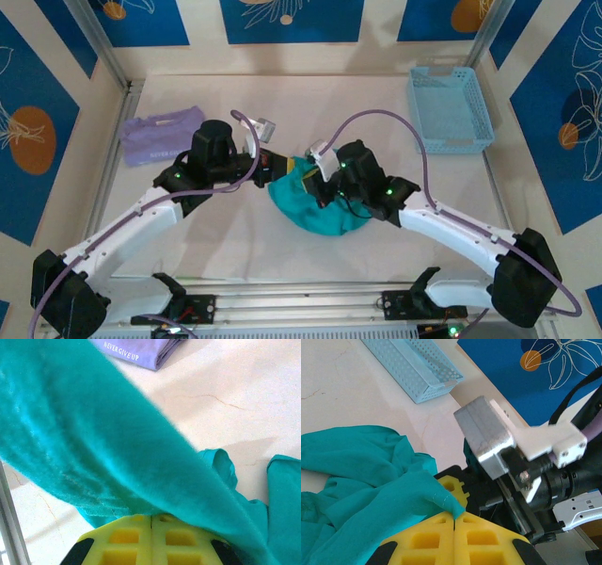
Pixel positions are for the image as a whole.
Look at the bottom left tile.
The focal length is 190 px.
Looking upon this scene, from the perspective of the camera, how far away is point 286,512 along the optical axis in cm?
19.7

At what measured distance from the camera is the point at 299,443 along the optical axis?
276 millimetres

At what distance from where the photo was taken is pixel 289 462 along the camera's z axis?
0.803 feet

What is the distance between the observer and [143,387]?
404 mm

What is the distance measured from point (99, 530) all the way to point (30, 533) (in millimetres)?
298

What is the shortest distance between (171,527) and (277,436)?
0.967 feet

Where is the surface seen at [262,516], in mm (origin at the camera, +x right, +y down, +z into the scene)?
(124, 71, 201)

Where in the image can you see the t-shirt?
(108,443)

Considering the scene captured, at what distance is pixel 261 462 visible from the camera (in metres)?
0.274

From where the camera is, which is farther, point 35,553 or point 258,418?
point 258,418

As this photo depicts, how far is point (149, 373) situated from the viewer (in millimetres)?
423

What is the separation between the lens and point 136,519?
0.260 feet

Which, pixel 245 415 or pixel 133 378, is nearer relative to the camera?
pixel 245 415

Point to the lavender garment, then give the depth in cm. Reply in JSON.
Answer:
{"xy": [137, 348], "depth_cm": 42.4}

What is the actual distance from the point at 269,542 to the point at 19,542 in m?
0.348

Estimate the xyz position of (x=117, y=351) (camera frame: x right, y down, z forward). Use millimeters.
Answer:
(-77, -245, 445)

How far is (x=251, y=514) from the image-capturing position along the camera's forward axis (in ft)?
0.664

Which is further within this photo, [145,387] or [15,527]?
[145,387]

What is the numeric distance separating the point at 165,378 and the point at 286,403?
9.18 inches
